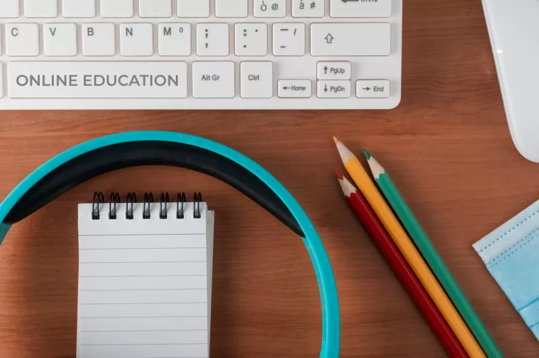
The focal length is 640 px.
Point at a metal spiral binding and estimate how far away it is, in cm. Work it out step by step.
Location: (145, 206)
Opposite edges: (91, 205), (199, 205)
Size in the image = 199 - 91 = 108 px
Actual size ≈ 5.2 cm
Distance = focal length × actual size / size in the image = 640 × 5.2 / 108 = 30.8 cm
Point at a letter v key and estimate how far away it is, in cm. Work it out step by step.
Location: (60, 39)
Opposite edges: (43, 30), (77, 48)
Size in the image = √((77 - 43)² + (48 - 30)²) = 38 px
Actual size ≈ 1.8 cm
Distance = focal length × actual size / size in the image = 640 × 1.8 / 38 = 30.3 cm
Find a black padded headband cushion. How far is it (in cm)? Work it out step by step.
Location: (149, 157)
Opposite edges: (36, 183), (279, 197)
Size in the image = √((279 - 36)² + (197 - 183)²) = 243 px
Actual size ≈ 11.4 cm
Distance = focal length × actual size / size in the image = 640 × 11.4 / 243 = 30.0 cm
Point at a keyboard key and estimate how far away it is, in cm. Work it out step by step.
Location: (96, 80)
Opposite edges: (7, 80), (186, 80)
Size in the image = 186 - 7 = 179 px
Actual size ≈ 8.4 cm
Distance = focal length × actual size / size in the image = 640 × 8.4 / 179 = 30.0 cm
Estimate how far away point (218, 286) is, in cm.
31.6
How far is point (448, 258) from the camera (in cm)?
32.0
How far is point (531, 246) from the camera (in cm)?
31.8
